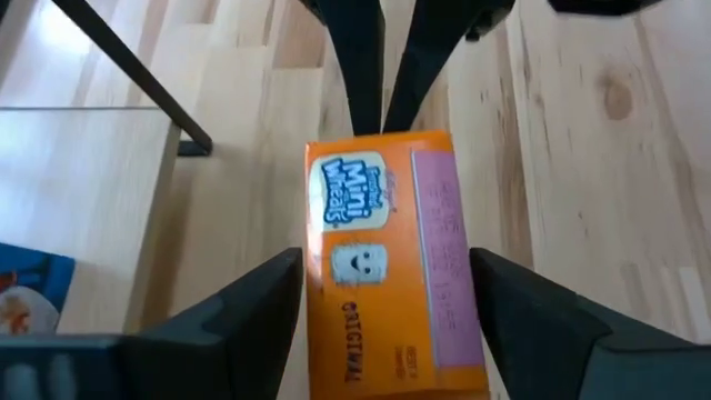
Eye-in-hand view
In the eye-in-hand camera, how far vertically is the orange Frosted Mini box at (393, 321) from the gripper's approach line?
Answer: 0.1 inches down
